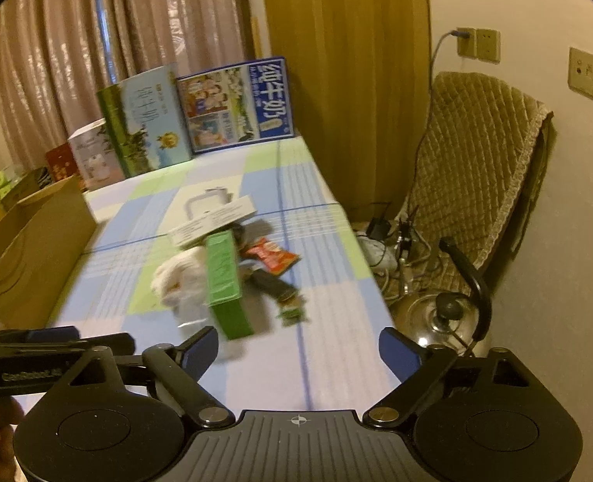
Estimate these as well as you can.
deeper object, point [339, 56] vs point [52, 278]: point [339, 56]
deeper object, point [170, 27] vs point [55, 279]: point [170, 27]
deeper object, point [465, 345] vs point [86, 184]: point [86, 184]
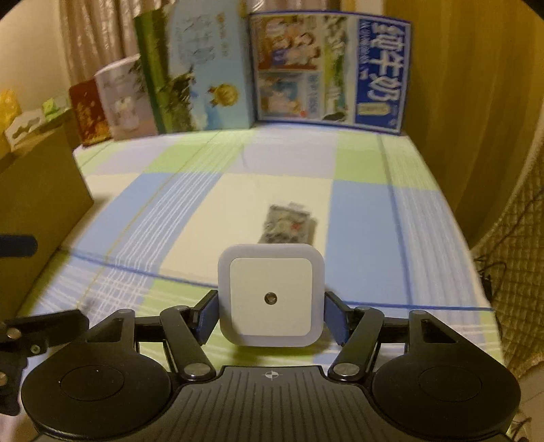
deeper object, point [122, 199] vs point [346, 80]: point [346, 80]
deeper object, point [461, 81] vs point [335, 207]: point [461, 81]
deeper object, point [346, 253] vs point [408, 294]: point [346, 253]
